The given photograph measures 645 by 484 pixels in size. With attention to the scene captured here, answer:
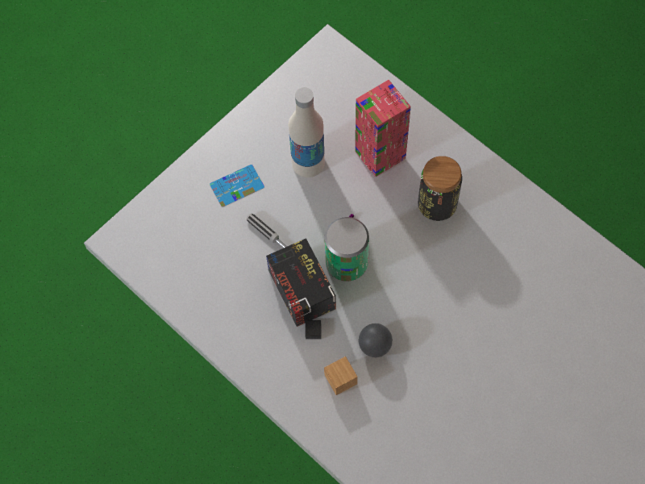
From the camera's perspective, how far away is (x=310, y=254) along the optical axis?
1962 mm

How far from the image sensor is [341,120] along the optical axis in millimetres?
2142

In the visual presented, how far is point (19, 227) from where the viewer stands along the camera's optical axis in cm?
284.5

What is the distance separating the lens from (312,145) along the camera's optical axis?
1.992 meters

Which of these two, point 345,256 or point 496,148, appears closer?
point 345,256

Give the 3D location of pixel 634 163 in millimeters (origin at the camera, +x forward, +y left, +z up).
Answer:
(2889, -776, 195)

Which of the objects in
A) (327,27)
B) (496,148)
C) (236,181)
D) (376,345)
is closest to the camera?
(376,345)

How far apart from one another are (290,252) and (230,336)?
17.6 cm

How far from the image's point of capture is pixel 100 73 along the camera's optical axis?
3027mm

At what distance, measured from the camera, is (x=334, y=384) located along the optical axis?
1.890 meters

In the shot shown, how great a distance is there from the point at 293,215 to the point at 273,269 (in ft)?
0.489

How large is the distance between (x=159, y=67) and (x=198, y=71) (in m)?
0.105

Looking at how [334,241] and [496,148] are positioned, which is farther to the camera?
[496,148]

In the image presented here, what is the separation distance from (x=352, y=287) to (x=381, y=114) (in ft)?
0.993

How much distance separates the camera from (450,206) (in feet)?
6.585

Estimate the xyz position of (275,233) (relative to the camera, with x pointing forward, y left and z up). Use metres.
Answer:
(2.033, 0.082, 0.015)

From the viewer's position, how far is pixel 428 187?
1.962m
